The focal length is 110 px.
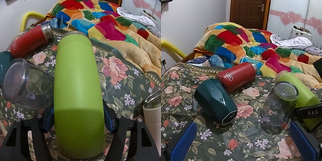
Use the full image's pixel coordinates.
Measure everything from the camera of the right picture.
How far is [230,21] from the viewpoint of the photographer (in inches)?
103.20

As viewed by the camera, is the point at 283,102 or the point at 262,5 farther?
the point at 262,5

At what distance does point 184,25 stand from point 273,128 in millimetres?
1627

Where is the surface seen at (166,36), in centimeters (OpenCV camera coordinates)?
(-87.4, -53.6, 101.8)

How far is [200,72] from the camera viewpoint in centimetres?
57.3

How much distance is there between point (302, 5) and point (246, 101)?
2.190 m

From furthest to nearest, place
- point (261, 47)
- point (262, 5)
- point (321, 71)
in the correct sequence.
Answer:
point (262, 5), point (261, 47), point (321, 71)

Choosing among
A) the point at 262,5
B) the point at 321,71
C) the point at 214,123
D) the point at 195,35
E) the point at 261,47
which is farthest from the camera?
the point at 262,5

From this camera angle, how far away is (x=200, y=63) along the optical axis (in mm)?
657

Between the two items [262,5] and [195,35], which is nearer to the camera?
[195,35]

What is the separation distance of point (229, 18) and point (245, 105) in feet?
9.414

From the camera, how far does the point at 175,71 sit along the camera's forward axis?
45.0 centimetres

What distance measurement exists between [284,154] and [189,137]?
19.1 centimetres

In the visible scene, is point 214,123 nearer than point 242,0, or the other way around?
point 214,123

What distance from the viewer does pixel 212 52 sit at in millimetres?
692

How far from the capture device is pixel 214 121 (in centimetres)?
23.7

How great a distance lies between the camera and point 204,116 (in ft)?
0.809

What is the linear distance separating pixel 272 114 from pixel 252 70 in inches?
5.87

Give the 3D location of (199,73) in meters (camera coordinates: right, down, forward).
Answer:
(-0.224, -0.044, 0.572)

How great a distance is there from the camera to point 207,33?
0.787 m

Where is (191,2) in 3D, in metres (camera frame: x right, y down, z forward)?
(-0.725, -1.167, 1.208)

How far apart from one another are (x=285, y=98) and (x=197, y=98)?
0.182m

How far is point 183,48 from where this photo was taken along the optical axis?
4.555 feet
